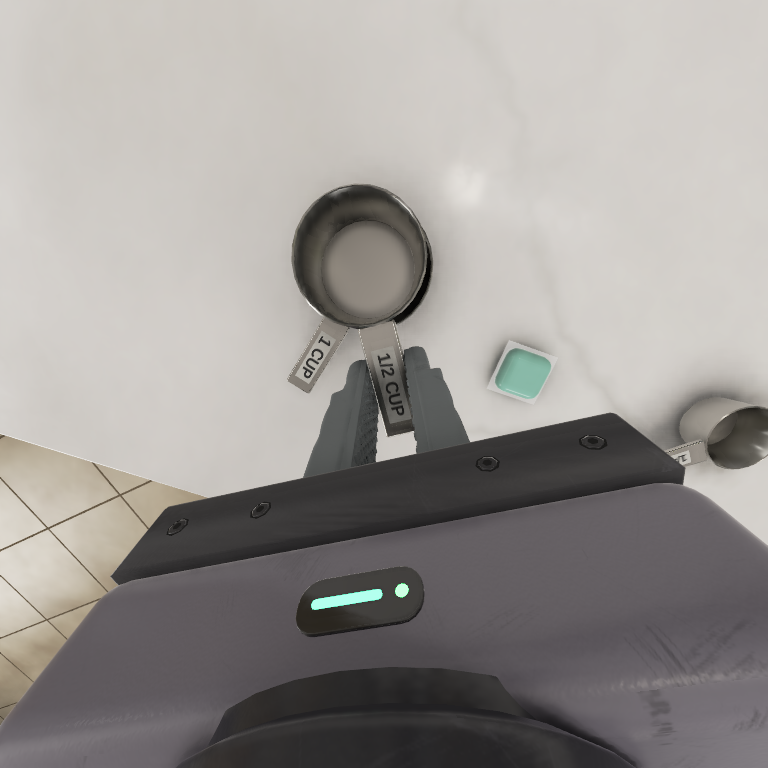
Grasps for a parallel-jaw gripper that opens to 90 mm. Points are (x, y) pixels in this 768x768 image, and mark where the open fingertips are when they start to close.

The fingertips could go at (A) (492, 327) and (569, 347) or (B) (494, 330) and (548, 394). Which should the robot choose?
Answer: B

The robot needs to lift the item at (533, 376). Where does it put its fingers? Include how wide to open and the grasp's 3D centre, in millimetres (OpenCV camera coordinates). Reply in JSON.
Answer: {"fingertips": [[482, 359], [550, 379]], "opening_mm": 61, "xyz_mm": [113, -12, 277]}

